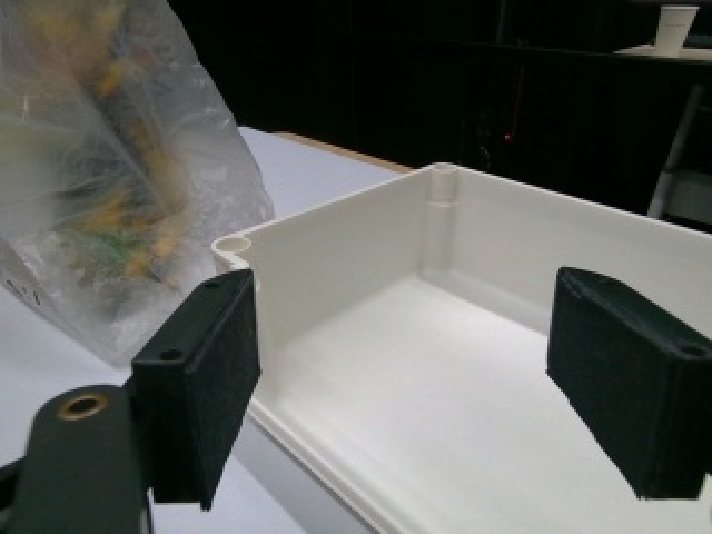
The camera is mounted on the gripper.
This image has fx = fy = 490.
depth to pixel 72,290 - 10.5 in
the tray seen at 512,334 to pixel 377,319 dist - 3.5 in
the paper cup camera depth - 43.1 in
